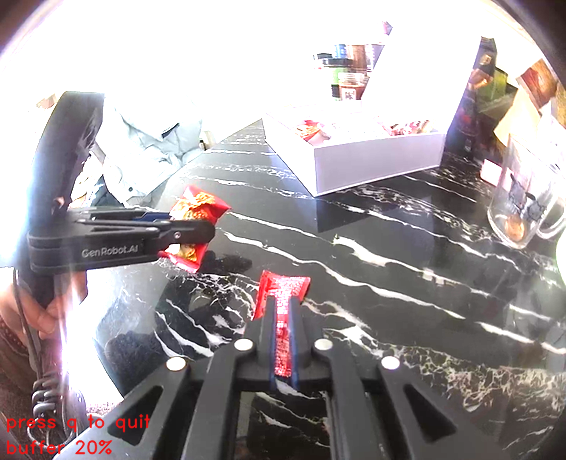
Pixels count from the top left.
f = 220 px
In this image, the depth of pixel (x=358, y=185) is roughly 24.4cm.
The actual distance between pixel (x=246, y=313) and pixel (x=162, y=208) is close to 22.2cm.
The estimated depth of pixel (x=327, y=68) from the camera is 38.5cm.
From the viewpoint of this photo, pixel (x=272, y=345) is 8.3cm away.
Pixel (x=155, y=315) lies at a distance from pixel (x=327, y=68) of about 57.8cm.
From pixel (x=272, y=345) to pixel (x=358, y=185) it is 21.9cm.
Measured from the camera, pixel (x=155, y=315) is 16.2cm away.
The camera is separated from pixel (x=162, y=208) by 28.4cm.
